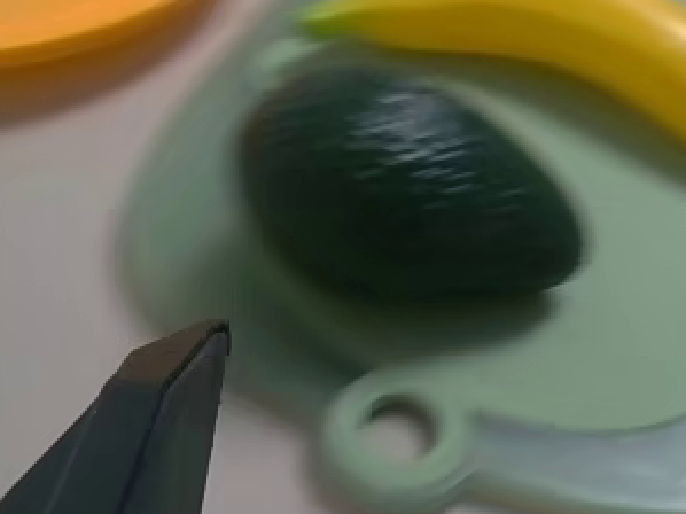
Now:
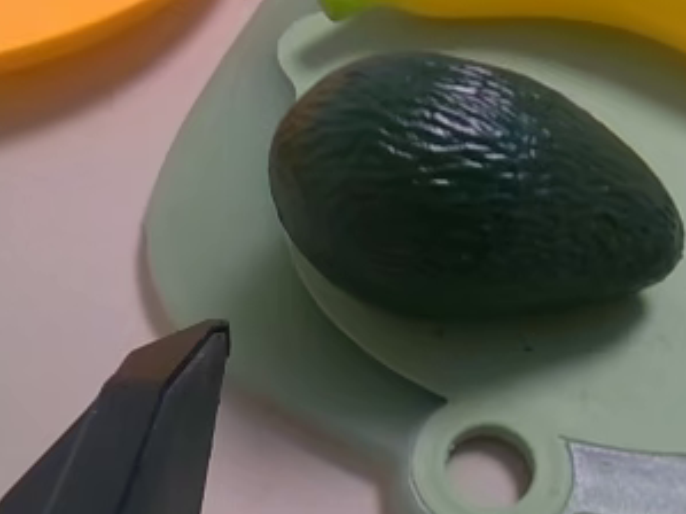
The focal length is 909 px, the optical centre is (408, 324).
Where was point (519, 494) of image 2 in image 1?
[422, 453]
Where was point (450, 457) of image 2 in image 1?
[369, 419]
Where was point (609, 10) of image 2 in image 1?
[551, 51]
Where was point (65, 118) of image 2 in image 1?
[60, 112]
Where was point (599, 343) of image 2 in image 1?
[510, 332]
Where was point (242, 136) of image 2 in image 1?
[215, 138]
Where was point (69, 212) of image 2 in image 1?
[56, 192]
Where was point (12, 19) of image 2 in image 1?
[21, 23]
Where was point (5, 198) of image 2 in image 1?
[0, 176]
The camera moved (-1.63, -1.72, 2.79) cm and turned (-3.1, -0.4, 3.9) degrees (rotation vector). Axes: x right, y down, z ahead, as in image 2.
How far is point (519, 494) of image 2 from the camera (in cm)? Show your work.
Same point in image 1: (422, 453)
Lens distortion: small
Without the rotation = (422, 453) rotated by (3.1, 0.4, -3.9) degrees = (435, 402)
Disparity in y = 402 - 494 = -92 px
Pixels from centre = 402 - 324 = 78 px
Depth = (focal length × move down - pixels from centre × move ahead) / disparity = (909 × (-1.72) - 78 × 2.79) / (-92) = (-1563.48 - 217.62) / (-92) = -1781.1 / (-92) = 19.4 cm
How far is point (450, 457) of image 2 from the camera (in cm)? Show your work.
Same point in image 1: (369, 419)
Lens distortion: small
Without the rotation = (369, 419) rotated by (3.1, 0.4, -3.9) degrees = (380, 372)
Disparity in y = 372 - 457 = -85 px
Pixels from centre = 372 - 324 = 48 px
Depth = (focal length × move down - pixels from centre × move ahead) / disparity = (909 × (-1.72) - 48 × 2.79) / (-85) = (-1563.48 - 133.92) / (-85) = -1697.4 / (-85) = 20.0 cm
